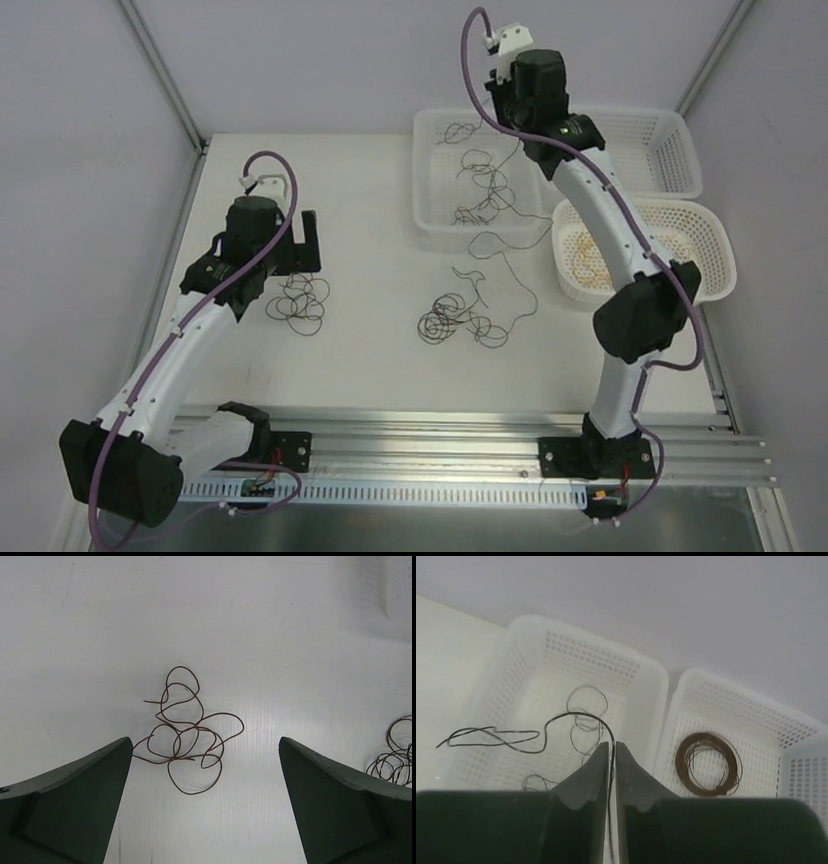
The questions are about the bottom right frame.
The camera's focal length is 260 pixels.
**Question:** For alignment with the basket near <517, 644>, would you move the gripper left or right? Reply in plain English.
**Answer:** Compared with the jaws, the basket near <517, 644> is off to the left.

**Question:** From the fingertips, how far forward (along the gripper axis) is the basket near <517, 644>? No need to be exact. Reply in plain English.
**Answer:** The remaining forward travel before the fingers are even with the basket near <517, 644> is 27 cm.

